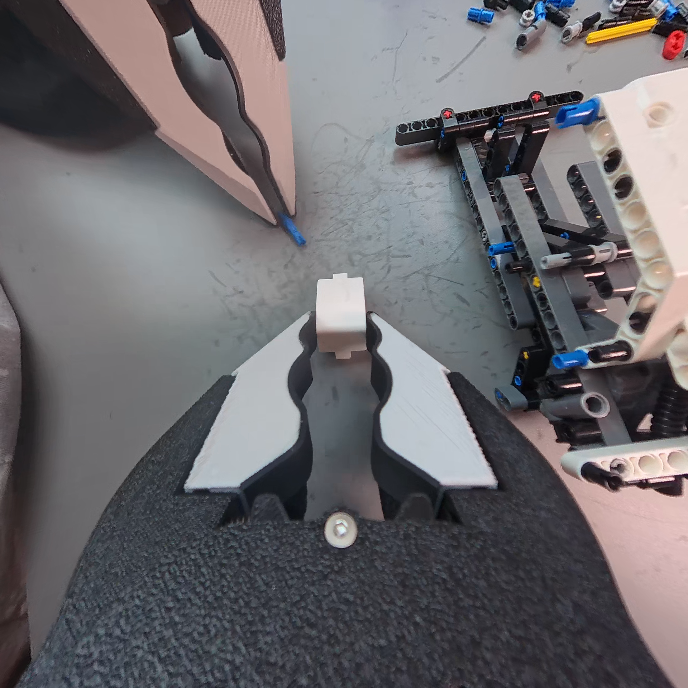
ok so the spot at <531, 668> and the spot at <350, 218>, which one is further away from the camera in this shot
spot at <350, 218>
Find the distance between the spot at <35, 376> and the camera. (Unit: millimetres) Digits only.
164
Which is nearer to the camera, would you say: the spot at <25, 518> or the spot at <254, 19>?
spot at <254, 19>
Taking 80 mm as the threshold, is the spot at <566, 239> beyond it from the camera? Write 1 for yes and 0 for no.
1
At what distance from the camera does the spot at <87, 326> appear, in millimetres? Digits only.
168
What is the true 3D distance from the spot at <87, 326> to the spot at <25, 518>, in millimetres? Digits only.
104
